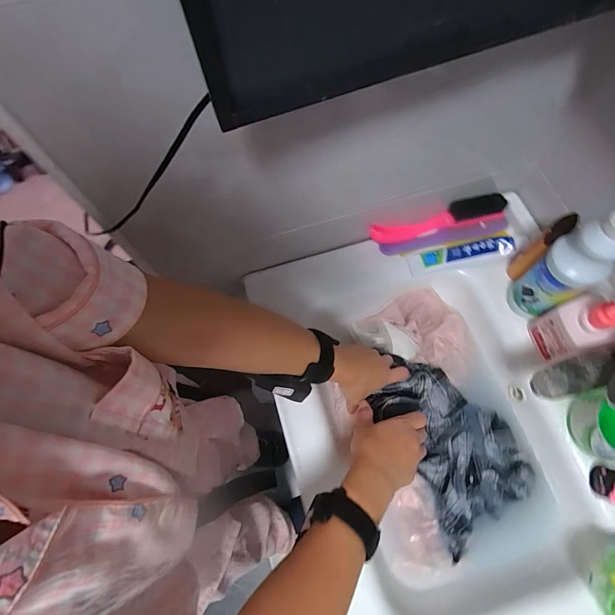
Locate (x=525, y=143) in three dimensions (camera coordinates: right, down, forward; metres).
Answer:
(0.300, -0.224, 0.484)

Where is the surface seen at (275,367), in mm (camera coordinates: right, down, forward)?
(-33, 63, 369)

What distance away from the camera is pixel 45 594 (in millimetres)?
172

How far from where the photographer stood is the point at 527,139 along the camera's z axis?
0.478 m

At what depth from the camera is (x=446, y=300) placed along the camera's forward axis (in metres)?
0.587

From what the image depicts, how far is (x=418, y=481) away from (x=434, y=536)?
2.83 inches

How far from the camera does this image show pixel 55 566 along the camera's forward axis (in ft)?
0.582

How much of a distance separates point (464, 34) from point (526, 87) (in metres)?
0.166

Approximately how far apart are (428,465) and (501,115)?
1.555 feet

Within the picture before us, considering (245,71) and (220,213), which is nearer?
(245,71)

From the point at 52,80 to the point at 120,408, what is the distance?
0.816 feet

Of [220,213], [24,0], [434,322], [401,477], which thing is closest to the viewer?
[24,0]

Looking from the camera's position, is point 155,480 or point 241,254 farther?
point 241,254

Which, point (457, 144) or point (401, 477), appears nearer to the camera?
point (401, 477)

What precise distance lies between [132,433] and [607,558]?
530 millimetres

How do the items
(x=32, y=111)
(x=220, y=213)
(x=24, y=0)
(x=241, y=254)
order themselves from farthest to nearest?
(x=241, y=254) → (x=220, y=213) → (x=32, y=111) → (x=24, y=0)

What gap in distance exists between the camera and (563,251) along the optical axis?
0.416 metres

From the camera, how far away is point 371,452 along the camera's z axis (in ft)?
1.188

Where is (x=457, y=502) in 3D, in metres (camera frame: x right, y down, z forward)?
(0.210, 0.272, 0.479)

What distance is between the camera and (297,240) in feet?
1.748

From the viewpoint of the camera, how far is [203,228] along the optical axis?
0.444m

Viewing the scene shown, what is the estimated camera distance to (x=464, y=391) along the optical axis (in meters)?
0.557

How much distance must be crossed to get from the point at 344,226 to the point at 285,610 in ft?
1.467
